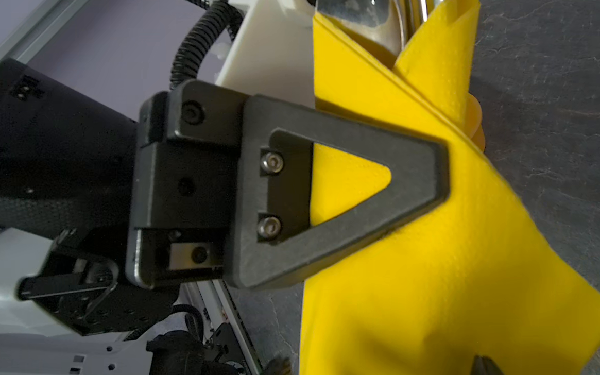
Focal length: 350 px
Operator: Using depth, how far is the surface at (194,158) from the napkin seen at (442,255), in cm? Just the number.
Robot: 9.0
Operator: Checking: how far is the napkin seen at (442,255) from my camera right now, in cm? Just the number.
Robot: 8.7
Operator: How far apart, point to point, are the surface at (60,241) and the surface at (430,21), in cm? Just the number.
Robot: 21.3
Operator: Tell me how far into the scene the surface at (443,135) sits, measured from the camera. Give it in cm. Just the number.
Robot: 8.9
